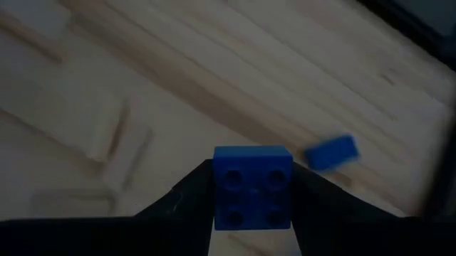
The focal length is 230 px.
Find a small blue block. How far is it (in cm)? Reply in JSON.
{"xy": [336, 152], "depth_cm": 29.6}
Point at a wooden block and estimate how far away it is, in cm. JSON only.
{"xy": [76, 117], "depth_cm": 26.3}
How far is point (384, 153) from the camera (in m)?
0.333
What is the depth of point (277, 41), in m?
0.320
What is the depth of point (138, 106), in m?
0.277
